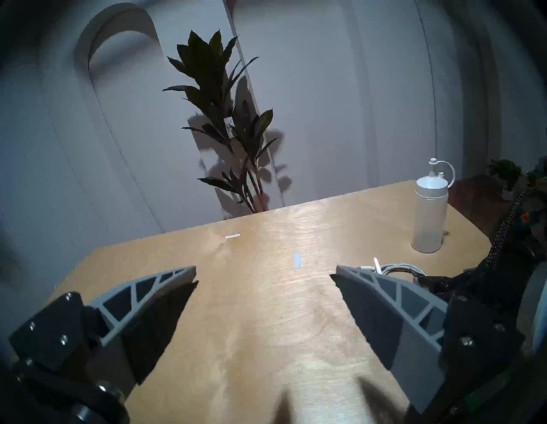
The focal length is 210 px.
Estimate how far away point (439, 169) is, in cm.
173.2
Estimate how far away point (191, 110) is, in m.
1.422
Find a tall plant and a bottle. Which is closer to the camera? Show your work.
Tall plant: at (204, 61), depth ≈ 101.6 cm
Bottle: at (432, 187), depth ≈ 28.0 cm
Compare the depths: 28.0 < 101.6
Closer: bottle
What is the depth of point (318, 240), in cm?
45.2
